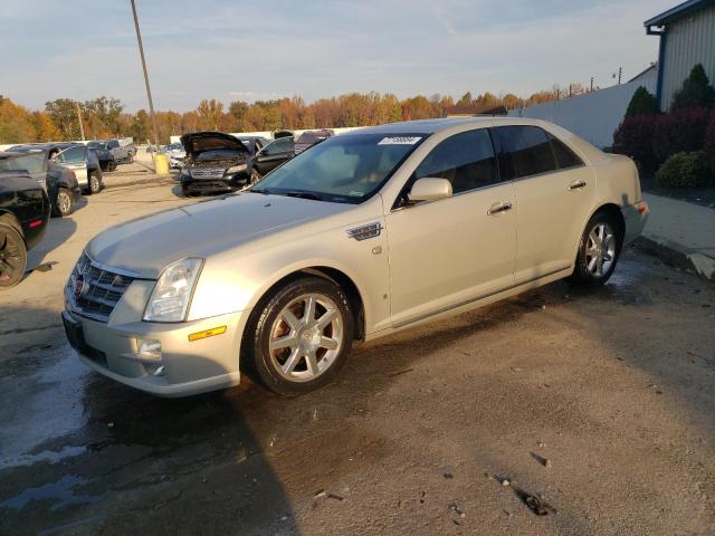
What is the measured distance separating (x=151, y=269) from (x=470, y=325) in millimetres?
2656

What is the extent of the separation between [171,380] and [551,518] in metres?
2.03

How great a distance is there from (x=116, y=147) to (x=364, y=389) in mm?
38531

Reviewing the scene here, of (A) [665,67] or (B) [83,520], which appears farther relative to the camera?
(A) [665,67]

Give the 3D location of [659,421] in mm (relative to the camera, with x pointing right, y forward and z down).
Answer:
(1674, 3182, 851)

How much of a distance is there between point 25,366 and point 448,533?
11.6 feet

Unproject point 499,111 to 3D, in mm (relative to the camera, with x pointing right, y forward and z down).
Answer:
(13783, 55562, -15189)

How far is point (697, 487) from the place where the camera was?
2.61m

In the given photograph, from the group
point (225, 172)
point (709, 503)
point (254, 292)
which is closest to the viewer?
point (709, 503)

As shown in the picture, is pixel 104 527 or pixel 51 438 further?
pixel 51 438

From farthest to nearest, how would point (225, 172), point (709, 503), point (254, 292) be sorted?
point (225, 172), point (254, 292), point (709, 503)

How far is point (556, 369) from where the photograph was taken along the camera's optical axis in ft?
12.7

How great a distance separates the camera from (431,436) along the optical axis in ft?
10.3

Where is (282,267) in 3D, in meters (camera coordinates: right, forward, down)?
(-0.44, 3.36, 0.00)

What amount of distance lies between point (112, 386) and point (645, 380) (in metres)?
3.53

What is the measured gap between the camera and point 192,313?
10.2 ft

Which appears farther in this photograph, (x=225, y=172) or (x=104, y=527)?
(x=225, y=172)

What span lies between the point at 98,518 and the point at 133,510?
0.15 metres

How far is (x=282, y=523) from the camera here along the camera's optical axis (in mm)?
2498

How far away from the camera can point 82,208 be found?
14320mm

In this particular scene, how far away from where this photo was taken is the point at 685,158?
427 inches

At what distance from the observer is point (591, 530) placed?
2.35 m

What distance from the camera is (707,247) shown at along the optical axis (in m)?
6.52
